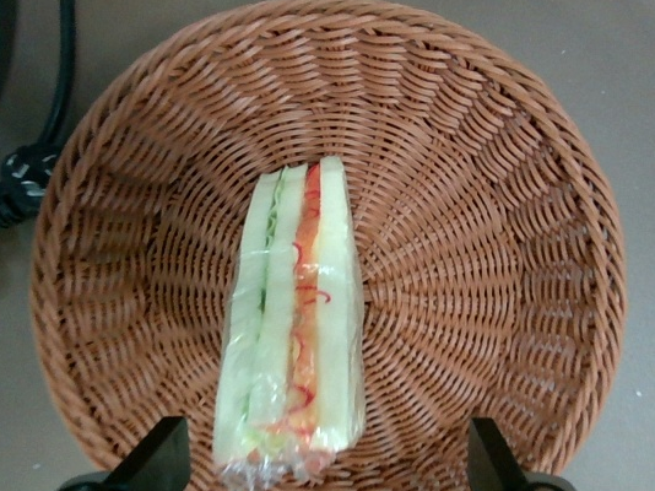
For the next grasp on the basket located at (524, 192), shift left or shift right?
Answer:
Right.
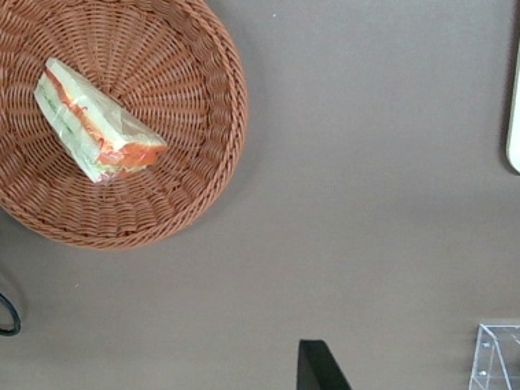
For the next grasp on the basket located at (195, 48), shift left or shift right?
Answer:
Right.
